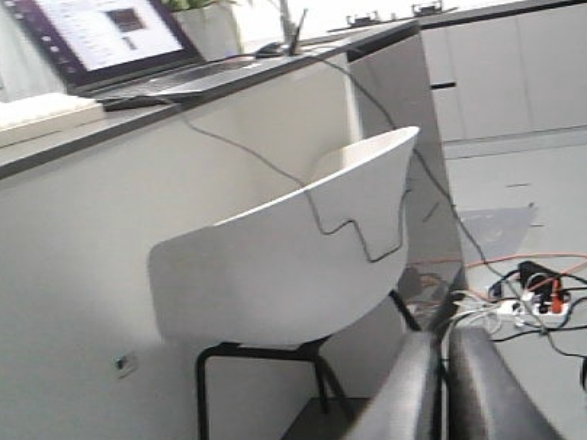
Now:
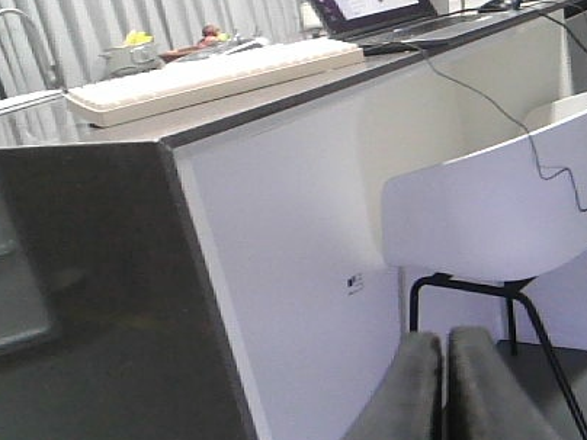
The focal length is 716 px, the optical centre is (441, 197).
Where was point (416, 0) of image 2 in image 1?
[178, 46]
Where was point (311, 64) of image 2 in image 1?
[35, 125]
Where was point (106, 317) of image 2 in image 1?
out of view
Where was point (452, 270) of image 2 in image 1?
[239, 338]
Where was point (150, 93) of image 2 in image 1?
out of view
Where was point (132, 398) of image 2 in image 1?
out of view
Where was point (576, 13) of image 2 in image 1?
[358, 57]
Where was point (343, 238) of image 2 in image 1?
[106, 316]
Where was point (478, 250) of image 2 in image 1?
[263, 315]
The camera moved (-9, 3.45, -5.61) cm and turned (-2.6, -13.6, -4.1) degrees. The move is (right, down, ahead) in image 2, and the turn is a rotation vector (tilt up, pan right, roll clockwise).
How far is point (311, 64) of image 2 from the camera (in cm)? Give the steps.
Match in image 1: (35, 125)
Lens distortion: small
With the camera's turn undone = (35, 125) rotated by (2.6, 13.6, 4.1) degrees = (241, 80)
Shift in x = 241 - 311 = -70 px
Pixels from centre = 241 - 441 = -200 px
Depth = (focal length × move right - pixels from centre × move ahead) / shift = (716 × (-9) - (-200) × (-5.61)) / (-70) = (-6444 - 1122) / (-70) = -7566 / (-70) = 108.1 cm
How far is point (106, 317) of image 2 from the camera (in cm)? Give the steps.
Match in image 1: out of view, so can't triangulate
Estimated depth ≈ 93.4 cm
